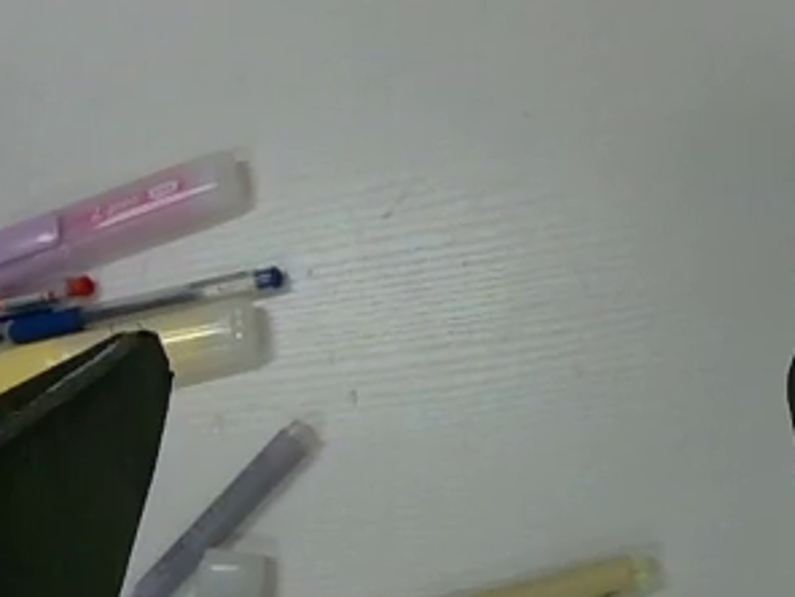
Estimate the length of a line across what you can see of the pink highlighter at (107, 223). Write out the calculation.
Actual span ≈ 2.5 cm
Endpoints: (98, 194), (119, 256)
Span in the image = √((119 - 98)² + (256 - 194)²) = 65 px
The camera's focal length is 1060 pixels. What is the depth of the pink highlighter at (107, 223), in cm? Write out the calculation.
Depth = focal length × actual span / span in the image = 1060 × 2.5 / 65 = 40.8 cm
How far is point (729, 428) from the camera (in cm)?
33.3
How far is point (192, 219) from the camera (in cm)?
40.6
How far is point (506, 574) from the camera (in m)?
0.338
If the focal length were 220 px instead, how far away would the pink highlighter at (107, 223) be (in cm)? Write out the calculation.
Depth = focal length × actual span / span in the image = 220 × 2.5 / 65 = 8.5 cm
